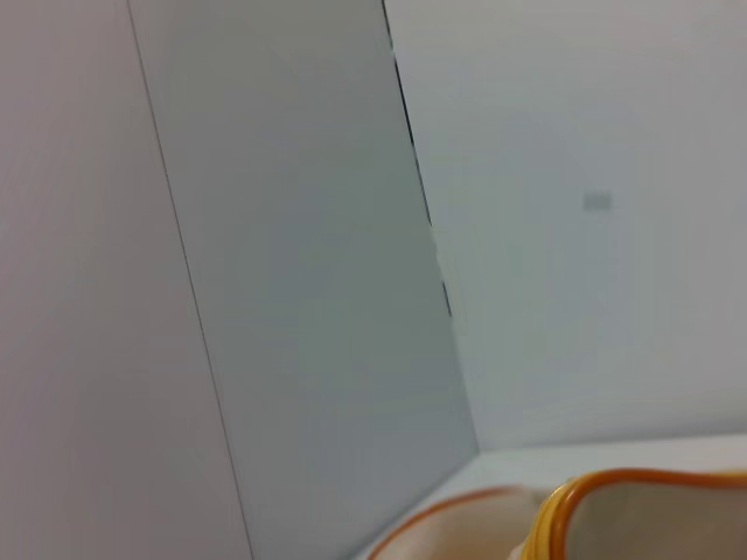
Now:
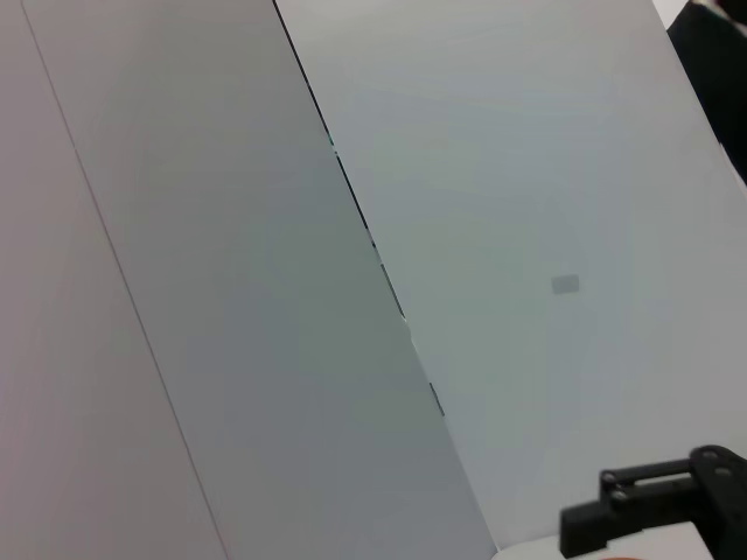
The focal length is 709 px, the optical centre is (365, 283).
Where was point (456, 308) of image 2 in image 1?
[482, 212]
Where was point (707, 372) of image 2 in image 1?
[721, 311]
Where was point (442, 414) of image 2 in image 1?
[449, 314]
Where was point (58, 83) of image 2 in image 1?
out of view
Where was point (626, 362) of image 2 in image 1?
[641, 289]
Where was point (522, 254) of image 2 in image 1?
[559, 166]
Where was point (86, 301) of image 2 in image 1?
[111, 122]
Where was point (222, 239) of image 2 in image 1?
[255, 93]
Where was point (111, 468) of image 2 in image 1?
[115, 285]
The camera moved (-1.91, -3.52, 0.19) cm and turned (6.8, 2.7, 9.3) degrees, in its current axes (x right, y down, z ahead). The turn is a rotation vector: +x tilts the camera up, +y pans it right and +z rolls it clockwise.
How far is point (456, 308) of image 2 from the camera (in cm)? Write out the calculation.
Same point in image 1: (482, 212)
Lens distortion: small
Without the rotation = (482, 212) rotated by (-6.8, -2.7, -9.3) degrees = (441, 281)
Shift in y = 281 - 308 = -27 px
Pixels from centre = 281 - 283 = -2 px
Depth = (focal length · move down - pixels from centre · move ahead) / shift = (709 · (-3.52) - (-2) · 0.19) / (-27) = (-2495.68 - (-0.38)) / (-27) = -2495.3 / (-27) = 92.4 cm
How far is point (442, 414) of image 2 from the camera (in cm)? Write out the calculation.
Same point in image 1: (449, 314)
Lens distortion: small
Without the rotation = (449, 314) rotated by (-6.8, -2.7, -9.3) degrees = (427, 387)
Shift in y = 387 - 414 = -27 px
Pixels from centre = 387 - 283 = 104 px
Depth = (focal length · move down - pixels from centre · move ahead) / shift = (709 · (-3.52) - 104 · 0.19) / (-27) = (-2495.68 - 19.76) / (-27) = -2515.44 / (-27) = 93.2 cm
